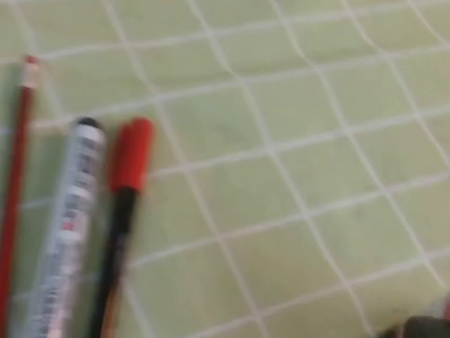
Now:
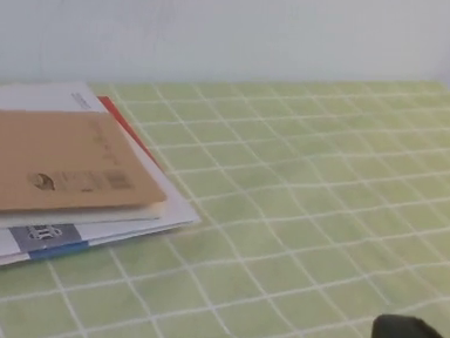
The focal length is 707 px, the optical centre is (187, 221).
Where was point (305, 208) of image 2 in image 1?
out of view
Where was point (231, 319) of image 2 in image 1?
[372, 28]
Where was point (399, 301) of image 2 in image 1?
out of view
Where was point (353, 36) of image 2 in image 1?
out of view
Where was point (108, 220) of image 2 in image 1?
out of view
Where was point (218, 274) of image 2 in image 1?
out of view
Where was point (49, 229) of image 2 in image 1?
out of view
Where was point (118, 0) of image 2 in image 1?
out of view
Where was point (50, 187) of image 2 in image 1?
out of view
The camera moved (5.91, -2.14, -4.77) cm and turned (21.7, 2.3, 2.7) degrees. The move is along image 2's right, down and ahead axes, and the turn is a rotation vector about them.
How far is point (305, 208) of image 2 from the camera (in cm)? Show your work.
Match in image 1: out of view, so can't triangulate
Depth by eye ≈ 61.7 cm
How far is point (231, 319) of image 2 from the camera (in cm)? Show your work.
Match in image 1: (372, 28)
Lens distortion: small
Corrected for the turn = (372, 28) rotated by (-21.7, -2.3, -2.7) degrees = (334, 294)
Parallax in x = 334 − 231 = 103 px
Pixels from centre = 334 − 187 = 147 px
Depth = (focal length × move right − pixels from centre × move ahead) / parallax = (707 × 5.91 − 147 × (-4.77)) / 103 = (4178.37 − (-701.19)) / 103 = 4879.56 / 103 = 47.4 cm
